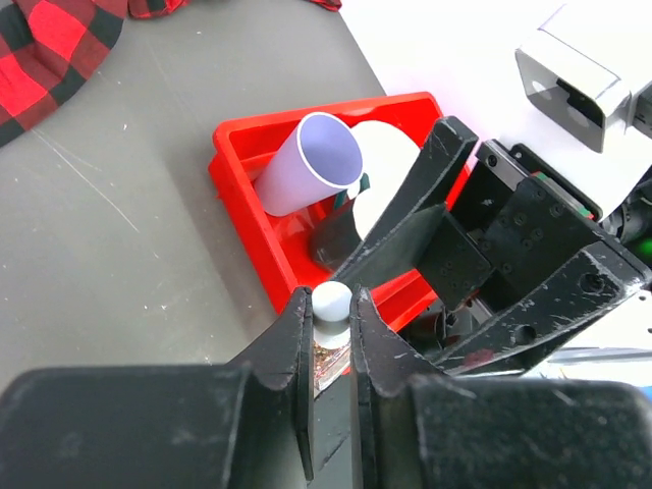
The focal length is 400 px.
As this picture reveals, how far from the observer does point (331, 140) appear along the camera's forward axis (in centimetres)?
45.4

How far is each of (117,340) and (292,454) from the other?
1.199 feet

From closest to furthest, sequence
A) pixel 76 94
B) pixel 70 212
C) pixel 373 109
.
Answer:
1. pixel 70 212
2. pixel 76 94
3. pixel 373 109

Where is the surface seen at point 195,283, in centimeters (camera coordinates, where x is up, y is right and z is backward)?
(-4.1, -14.6, -42.5)

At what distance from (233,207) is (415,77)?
0.46 m

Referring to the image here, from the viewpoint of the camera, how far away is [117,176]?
40.9 centimetres

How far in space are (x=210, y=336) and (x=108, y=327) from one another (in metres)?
0.10

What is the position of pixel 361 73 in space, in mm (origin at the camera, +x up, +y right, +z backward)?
(309, 54, -716)

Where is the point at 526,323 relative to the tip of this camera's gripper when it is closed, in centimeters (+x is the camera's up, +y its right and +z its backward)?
(-1.3, 7.9, -1.2)

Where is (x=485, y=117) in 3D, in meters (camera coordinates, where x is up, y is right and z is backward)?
(0.219, 0.265, -0.680)

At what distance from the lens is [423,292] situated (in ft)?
1.78

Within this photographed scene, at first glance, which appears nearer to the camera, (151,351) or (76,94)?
(151,351)

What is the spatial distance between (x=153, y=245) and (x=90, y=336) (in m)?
0.10

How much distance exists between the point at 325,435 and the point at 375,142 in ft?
1.86

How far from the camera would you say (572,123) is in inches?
5.99

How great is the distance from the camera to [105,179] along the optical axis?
40.1cm

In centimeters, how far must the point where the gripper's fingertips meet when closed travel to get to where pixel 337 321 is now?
4.2

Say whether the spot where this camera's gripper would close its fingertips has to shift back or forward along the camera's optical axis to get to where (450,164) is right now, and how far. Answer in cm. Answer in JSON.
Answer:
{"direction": "forward", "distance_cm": 3.6}

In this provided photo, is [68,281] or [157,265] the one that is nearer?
[68,281]

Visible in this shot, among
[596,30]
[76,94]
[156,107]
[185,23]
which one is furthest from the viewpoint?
[185,23]

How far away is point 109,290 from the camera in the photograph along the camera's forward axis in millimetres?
375

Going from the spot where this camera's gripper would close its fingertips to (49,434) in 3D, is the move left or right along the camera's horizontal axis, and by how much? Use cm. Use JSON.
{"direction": "left", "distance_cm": 2.4}

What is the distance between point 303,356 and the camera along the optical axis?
0.285 feet

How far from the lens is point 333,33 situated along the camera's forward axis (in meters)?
0.70

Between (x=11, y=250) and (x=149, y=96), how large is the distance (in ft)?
0.73

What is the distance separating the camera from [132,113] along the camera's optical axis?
438 millimetres

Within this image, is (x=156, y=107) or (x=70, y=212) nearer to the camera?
(x=70, y=212)
